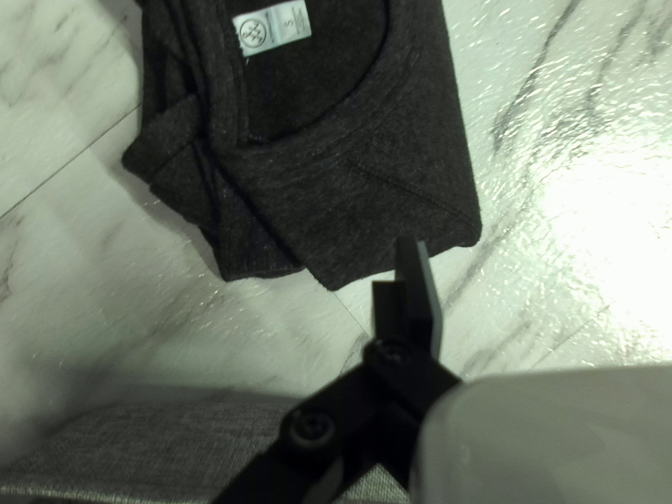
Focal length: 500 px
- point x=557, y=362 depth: 349 millimeters
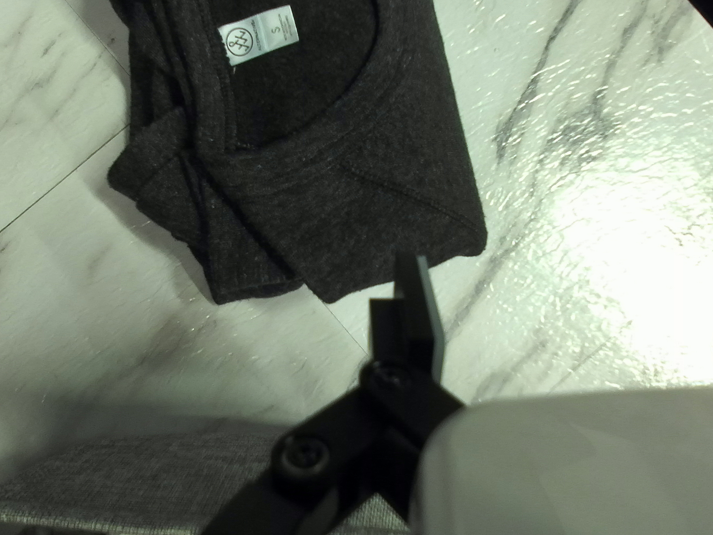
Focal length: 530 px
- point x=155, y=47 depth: 302 millimeters
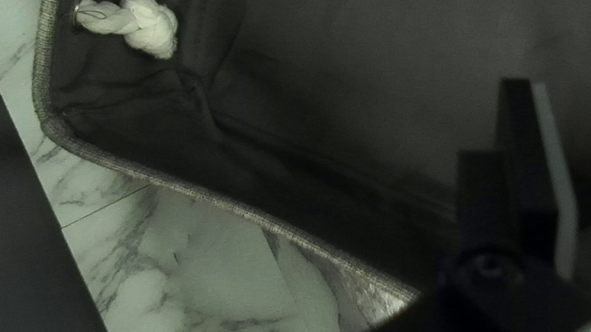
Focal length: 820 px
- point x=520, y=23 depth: 422 millimeters
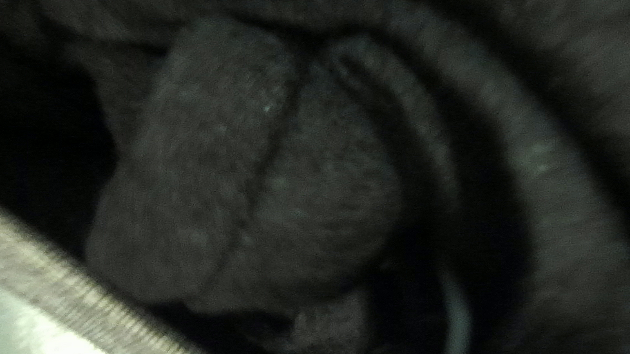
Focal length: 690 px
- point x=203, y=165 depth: 140 millimeters
